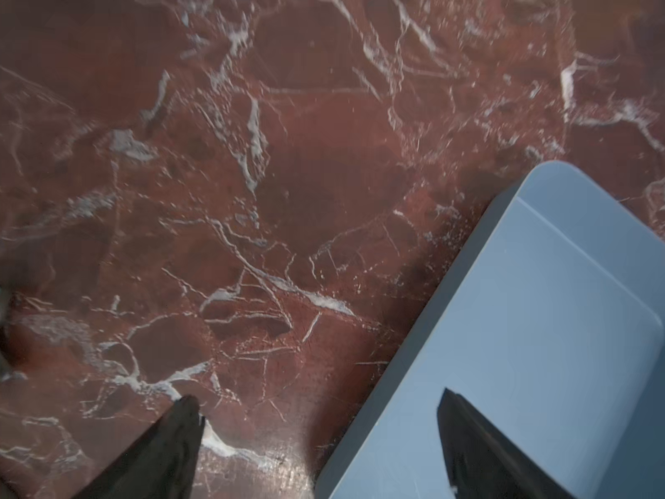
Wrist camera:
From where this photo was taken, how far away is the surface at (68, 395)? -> The surface at (68, 395) sits about 163mm away.
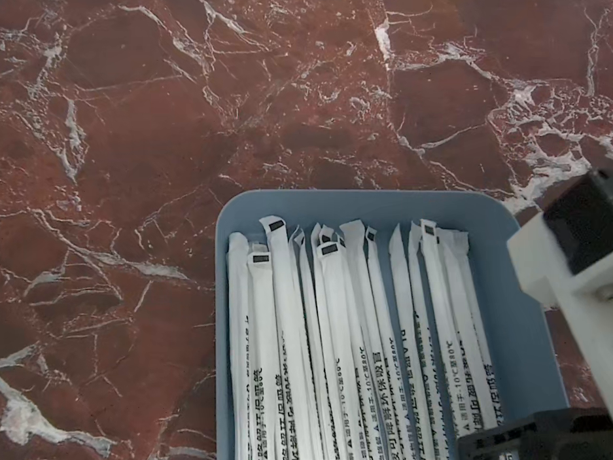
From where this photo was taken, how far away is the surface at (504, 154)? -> The surface at (504, 154) sits about 367mm away.
